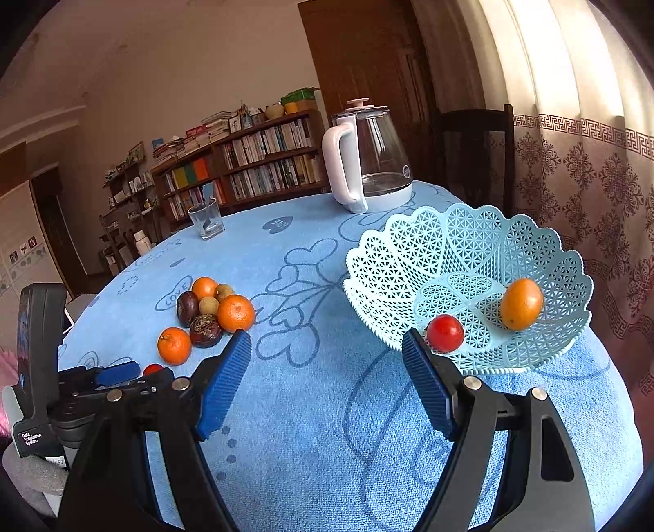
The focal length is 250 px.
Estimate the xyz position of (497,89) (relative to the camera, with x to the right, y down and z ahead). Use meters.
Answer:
(0.780, -0.804, 0.707)

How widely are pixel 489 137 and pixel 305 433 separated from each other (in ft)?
4.01

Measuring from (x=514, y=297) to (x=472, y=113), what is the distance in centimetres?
102.7

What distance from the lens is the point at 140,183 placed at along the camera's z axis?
6.840ft

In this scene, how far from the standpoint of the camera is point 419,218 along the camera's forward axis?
0.26m

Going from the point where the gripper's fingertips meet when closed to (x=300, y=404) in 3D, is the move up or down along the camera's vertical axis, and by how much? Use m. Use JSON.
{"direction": "down", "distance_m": 0.062}

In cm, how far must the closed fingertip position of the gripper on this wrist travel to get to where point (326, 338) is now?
8.8

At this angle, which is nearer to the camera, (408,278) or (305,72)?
(408,278)

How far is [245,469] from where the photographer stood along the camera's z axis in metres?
0.12

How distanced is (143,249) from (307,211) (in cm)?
170.1

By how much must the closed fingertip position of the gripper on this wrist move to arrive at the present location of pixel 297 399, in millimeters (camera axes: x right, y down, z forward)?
(-21, 60, 37)

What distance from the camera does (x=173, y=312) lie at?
302mm

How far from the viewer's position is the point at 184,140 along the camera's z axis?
167.8cm

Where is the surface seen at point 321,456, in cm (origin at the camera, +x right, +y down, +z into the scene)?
(-0.2, 11.8, 12.5)

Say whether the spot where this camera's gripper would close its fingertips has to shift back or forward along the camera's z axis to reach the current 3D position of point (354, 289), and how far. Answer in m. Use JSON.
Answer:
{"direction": "forward", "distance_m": 0.064}

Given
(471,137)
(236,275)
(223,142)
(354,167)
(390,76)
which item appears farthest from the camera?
(223,142)

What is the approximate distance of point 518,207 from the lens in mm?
803

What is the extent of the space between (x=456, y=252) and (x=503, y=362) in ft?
0.49

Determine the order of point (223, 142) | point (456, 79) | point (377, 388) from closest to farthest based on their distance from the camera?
point (377, 388) < point (456, 79) < point (223, 142)

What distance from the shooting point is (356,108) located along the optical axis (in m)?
0.37

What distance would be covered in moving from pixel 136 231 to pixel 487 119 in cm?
251.1

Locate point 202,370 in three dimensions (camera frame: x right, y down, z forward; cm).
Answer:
(-4.6, 3.9, 8.1)

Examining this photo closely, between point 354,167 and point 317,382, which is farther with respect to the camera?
point 354,167

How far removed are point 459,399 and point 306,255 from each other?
0.29 metres

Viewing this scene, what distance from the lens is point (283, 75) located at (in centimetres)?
144.6

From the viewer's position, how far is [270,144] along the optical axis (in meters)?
1.63
